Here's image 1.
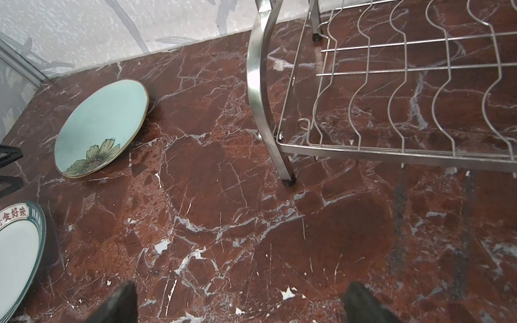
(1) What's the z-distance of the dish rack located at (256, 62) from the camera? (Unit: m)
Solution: 0.181
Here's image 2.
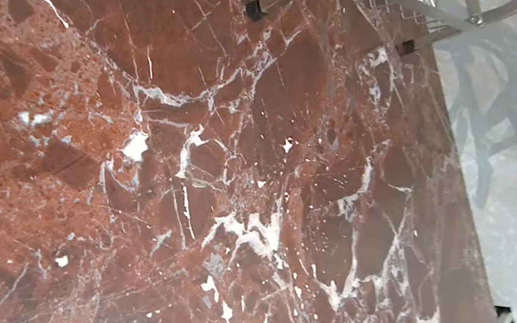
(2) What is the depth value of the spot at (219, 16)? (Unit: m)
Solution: 0.323
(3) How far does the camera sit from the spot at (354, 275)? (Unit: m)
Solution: 0.423
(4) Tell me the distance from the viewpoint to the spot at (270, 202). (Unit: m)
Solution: 0.342
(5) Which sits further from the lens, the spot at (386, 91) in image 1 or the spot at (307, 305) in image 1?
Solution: spot at (386, 91) in image 1
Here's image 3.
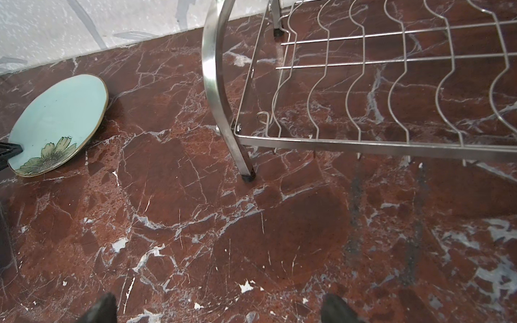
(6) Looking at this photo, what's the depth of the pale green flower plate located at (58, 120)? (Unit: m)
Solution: 0.382
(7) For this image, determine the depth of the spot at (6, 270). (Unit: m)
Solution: 0.271
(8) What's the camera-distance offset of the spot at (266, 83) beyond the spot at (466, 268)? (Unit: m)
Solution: 0.128
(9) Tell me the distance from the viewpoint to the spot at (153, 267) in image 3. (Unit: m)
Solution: 0.247
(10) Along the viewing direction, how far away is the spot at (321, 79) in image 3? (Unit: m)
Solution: 0.329
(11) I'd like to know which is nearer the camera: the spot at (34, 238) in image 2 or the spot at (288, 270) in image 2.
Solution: spot at (34, 238) in image 2
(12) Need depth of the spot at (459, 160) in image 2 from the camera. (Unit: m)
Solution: 0.731
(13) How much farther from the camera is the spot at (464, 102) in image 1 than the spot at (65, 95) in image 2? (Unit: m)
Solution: 0.063
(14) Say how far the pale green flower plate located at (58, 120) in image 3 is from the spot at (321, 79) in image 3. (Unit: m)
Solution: 0.436
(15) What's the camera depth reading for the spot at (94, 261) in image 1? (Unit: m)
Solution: 0.311
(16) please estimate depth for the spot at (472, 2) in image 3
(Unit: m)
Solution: 0.345
